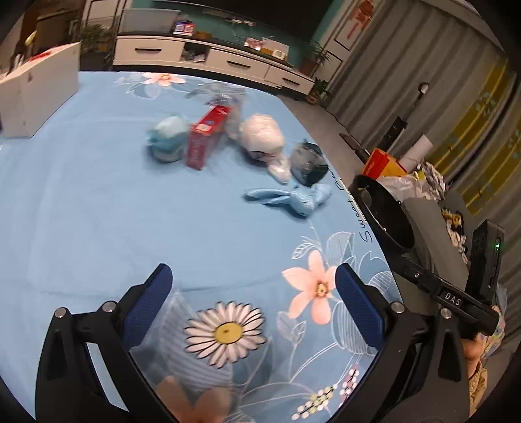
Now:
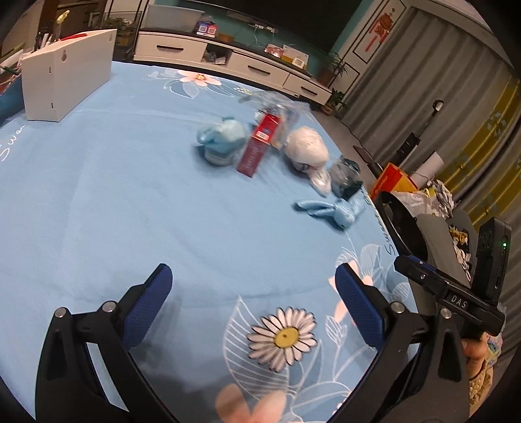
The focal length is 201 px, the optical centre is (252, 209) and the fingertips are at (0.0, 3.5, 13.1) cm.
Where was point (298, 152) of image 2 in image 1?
[249, 140]
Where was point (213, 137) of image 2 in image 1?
[153, 136]
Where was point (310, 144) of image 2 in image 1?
[261, 131]
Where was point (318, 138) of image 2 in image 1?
[271, 124]
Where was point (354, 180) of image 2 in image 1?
[315, 164]
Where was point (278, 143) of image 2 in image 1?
[233, 134]
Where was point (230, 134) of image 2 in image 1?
[169, 130]
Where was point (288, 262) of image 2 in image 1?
[234, 254]
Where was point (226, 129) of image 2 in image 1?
[164, 126]
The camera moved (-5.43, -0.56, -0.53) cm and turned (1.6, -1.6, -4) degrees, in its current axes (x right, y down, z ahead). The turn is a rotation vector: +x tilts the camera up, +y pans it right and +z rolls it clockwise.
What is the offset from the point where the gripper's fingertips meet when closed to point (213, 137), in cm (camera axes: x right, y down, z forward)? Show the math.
Same point in image 1: (153, 136)
Lens distortion: too large to triangulate
Depth ≈ 20.1 cm
Right of the camera ≈ -4.1 cm
Down from the camera ≈ -7.6 cm
From the fingertips = (right, down, depth) - fingertips = (-4.1, -7.6, 20.1) - (0.0, 3.5, 13.1) = (-4.1, -11.1, 7.0) cm
Is that point where the fingertips would close? no
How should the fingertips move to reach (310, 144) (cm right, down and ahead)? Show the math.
Same point in image 1: (261, 131)
Lens distortion: too large to triangulate
Depth ≈ 25.8 cm
Right of the camera ≈ 8.1 cm
Down from the camera ≈ -8.9 cm
From the fingertips = (right, down, depth) - fingertips = (8.1, -8.9, 25.8) - (0.0, 3.5, 13.1) = (8.1, -12.4, 12.7) cm
Is that point where the fingertips would close? no
